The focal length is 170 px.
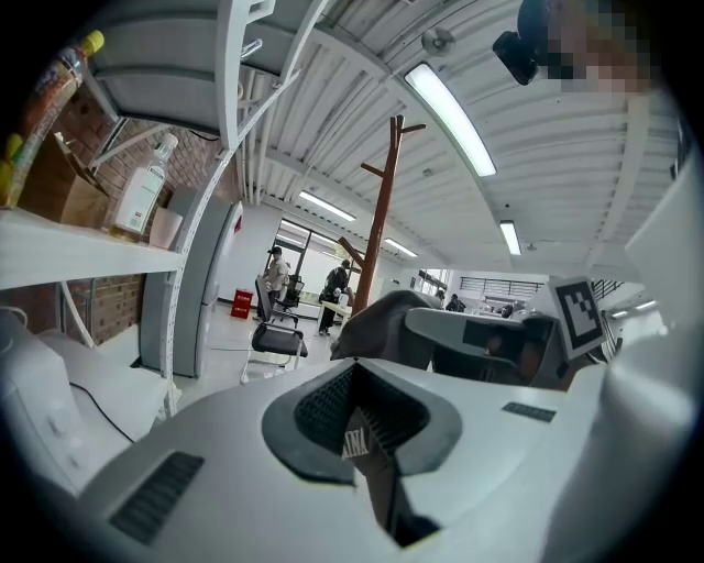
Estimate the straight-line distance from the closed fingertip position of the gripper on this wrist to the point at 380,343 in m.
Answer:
0.052

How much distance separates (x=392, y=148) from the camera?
17.00 inches

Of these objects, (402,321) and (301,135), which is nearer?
(402,321)

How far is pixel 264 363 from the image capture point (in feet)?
5.422

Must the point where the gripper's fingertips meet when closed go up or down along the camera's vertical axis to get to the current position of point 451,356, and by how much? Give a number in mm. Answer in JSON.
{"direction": "down", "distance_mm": 24}

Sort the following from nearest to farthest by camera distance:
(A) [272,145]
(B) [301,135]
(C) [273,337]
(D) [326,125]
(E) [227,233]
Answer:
1. (E) [227,233]
2. (C) [273,337]
3. (D) [326,125]
4. (B) [301,135]
5. (A) [272,145]

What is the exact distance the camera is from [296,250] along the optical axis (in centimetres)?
431.6

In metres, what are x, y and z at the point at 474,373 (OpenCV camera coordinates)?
(0.121, 0.094, 0.131)

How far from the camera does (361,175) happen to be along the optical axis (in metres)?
2.482

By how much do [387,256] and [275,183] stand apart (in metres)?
3.411

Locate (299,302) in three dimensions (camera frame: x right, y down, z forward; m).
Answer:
(-1.412, 0.634, 4.255)

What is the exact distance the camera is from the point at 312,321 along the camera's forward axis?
4207 millimetres

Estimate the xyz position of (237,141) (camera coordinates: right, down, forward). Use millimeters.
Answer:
(-401, -478, 404)

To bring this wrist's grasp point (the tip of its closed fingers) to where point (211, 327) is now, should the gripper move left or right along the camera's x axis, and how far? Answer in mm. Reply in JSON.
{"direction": "left", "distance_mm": 2091}

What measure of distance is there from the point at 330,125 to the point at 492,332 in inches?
99.37

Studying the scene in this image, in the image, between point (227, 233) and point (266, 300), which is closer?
point (227, 233)

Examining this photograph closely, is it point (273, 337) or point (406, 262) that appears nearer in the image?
point (273, 337)

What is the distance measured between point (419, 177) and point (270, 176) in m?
2.931

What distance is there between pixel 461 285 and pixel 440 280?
68.0 cm

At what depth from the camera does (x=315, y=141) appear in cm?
194.7

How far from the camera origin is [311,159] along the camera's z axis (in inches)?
89.54

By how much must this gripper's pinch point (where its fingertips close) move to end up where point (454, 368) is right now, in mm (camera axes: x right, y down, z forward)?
(97, 39, 33)

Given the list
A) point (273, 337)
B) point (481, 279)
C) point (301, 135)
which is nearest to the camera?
point (273, 337)

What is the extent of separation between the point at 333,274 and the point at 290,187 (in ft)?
7.120

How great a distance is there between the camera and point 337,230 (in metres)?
4.636

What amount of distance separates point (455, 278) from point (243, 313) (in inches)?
211.27

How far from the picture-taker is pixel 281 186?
10.833 feet
